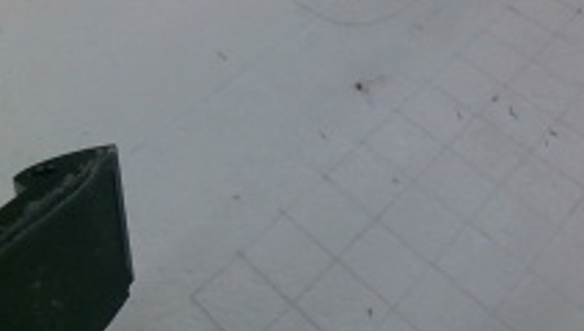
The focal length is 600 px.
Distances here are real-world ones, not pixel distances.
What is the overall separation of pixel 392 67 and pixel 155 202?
0.103 m

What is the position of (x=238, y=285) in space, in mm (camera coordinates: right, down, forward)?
(-16, 37, 189)

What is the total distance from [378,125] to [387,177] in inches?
0.90

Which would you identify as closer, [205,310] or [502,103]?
[205,310]

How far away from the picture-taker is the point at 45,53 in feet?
0.811

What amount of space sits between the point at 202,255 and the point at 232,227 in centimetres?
1.3

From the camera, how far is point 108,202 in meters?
0.094

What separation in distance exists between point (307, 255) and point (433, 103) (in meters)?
0.078

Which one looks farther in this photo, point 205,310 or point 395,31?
point 395,31

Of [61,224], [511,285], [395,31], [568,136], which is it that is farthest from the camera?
[395,31]

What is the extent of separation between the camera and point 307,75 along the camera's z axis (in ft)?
0.769

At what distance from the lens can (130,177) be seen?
0.699 ft

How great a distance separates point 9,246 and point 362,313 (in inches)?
5.05

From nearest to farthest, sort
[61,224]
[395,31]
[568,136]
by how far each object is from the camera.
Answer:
[61,224]
[568,136]
[395,31]

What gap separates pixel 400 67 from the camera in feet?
0.769

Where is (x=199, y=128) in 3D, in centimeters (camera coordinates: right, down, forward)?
(-3.3, -1.4, 22.3)

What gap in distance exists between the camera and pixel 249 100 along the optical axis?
22.9 cm

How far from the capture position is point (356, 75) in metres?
0.233

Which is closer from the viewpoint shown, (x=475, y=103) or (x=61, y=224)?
(x=61, y=224)

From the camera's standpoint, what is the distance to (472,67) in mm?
233

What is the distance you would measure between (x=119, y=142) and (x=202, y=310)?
0.072 metres

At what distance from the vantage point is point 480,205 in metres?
0.199

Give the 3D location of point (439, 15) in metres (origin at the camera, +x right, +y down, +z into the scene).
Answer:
(0.064, -0.065, 0.250)
